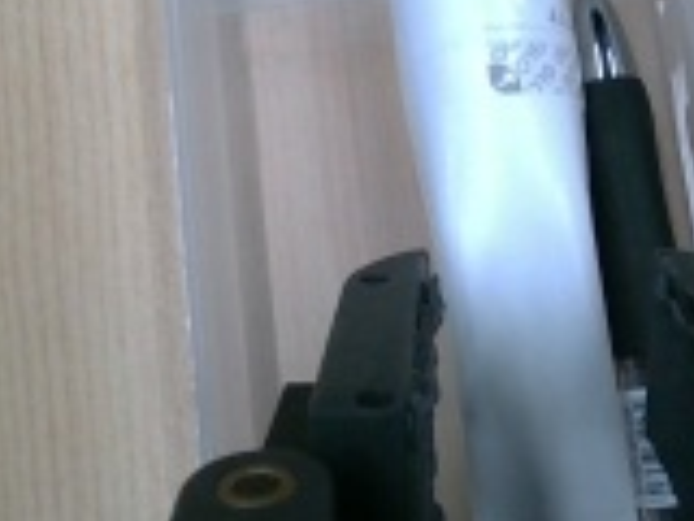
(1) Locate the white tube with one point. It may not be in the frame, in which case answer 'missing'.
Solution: (522, 240)
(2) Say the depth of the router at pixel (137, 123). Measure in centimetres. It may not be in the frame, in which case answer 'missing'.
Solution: missing
